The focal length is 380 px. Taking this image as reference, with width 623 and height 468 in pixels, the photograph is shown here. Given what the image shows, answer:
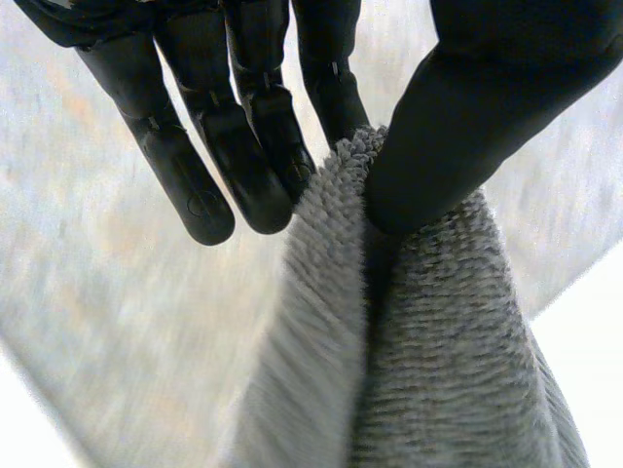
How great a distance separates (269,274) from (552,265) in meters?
0.414

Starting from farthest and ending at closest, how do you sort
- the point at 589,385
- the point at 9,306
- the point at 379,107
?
1. the point at 379,107
2. the point at 9,306
3. the point at 589,385

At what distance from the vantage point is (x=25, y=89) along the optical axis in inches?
18.45

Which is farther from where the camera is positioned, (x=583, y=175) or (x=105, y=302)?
(x=583, y=175)

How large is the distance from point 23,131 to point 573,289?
766mm

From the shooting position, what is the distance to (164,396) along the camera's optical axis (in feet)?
1.506

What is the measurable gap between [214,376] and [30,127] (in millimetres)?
381

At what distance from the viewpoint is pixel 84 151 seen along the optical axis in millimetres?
472

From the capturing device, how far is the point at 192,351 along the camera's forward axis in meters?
0.469

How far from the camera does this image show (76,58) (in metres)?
0.483

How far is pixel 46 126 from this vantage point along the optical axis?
18.42 inches

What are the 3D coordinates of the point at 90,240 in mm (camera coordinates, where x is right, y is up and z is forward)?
(-271, -4, 463)

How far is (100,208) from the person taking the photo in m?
0.469

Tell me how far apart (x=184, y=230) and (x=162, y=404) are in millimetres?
212

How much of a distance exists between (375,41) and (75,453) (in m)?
0.652

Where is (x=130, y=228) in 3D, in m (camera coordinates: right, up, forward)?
(-0.225, 0.011, 0.472)

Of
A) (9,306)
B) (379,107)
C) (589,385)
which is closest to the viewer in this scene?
(589,385)

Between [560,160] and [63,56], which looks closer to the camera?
[63,56]

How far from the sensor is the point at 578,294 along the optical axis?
531mm

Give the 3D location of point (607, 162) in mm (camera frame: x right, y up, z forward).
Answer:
(461, 117, 591)

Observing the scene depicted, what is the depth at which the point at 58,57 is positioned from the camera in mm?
479

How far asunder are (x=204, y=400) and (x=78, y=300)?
194 mm
